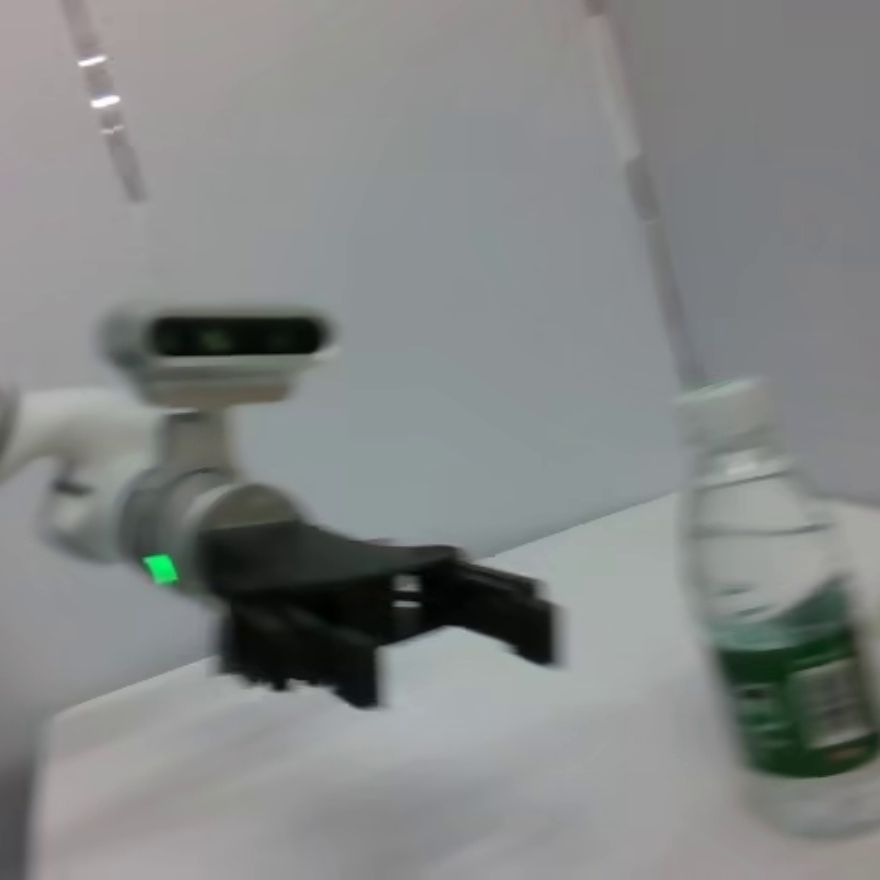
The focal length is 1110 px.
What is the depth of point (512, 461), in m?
0.962
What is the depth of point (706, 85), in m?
0.832
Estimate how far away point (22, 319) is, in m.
0.853
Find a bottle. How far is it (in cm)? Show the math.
Position in the image: (767, 576)
Endpoints: (713, 385), (843, 834)
Span in pixels = √((843 − 713)² + (834 − 385)²) = 467 px
Physical span ≈ 17.8 cm
Distance from the camera = focal length × physical span / span in pixels = 1110 × 17.8 / 467 = 42.3 cm
